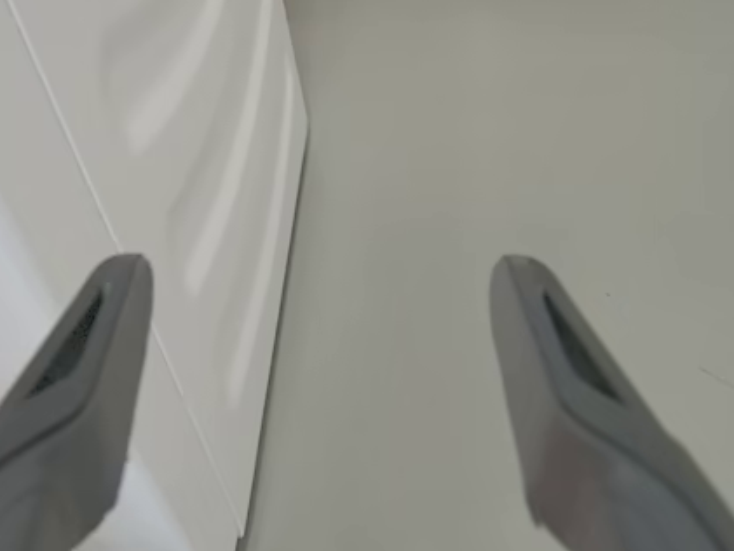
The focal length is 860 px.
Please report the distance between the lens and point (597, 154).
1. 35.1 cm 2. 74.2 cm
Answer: 2.
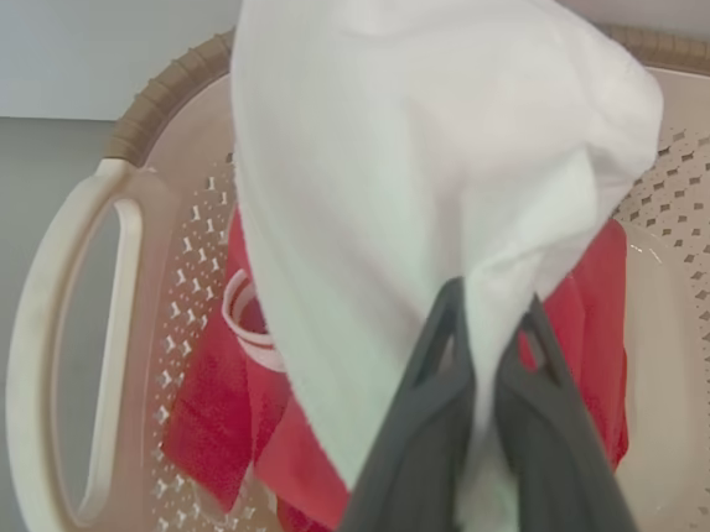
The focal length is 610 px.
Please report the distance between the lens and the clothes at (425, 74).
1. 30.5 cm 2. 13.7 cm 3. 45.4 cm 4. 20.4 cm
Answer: 2.
